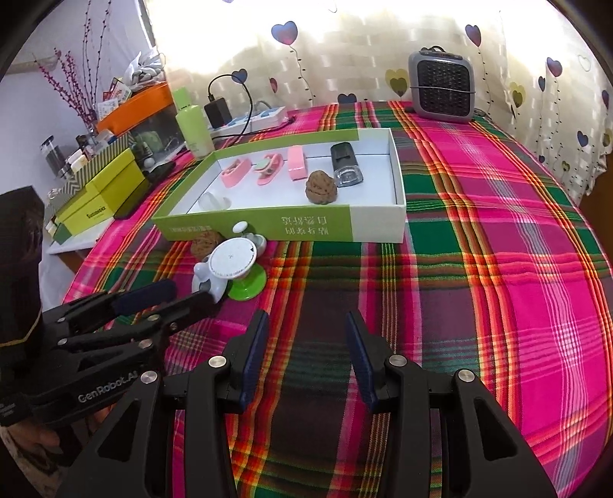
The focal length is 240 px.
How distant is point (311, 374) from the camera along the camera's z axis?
0.119 m

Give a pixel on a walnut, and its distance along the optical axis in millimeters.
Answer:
(321, 186), 192 millimeters

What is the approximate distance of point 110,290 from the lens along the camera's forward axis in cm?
21.2

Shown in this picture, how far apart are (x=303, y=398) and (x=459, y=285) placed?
0.389 ft

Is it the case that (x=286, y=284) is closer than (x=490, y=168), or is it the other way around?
(x=286, y=284)

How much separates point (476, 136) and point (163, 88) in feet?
2.361

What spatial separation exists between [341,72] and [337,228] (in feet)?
1.604

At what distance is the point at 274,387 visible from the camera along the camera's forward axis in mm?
117

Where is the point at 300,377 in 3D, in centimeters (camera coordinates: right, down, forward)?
(-0.2, 6.7, 11.9)

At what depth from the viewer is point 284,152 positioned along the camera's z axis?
278 millimetres

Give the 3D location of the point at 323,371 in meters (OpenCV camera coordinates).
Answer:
(0.010, 0.063, 0.119)

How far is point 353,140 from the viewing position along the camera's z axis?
0.245 m

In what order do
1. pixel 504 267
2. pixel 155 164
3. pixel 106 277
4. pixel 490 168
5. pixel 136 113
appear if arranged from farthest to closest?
pixel 155 164
pixel 136 113
pixel 106 277
pixel 490 168
pixel 504 267

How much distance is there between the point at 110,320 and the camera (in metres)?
0.132

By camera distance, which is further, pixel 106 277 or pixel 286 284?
pixel 106 277

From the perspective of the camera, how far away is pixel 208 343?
5.70 inches

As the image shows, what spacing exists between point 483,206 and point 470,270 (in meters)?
0.081

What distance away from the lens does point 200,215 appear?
0.610 feet
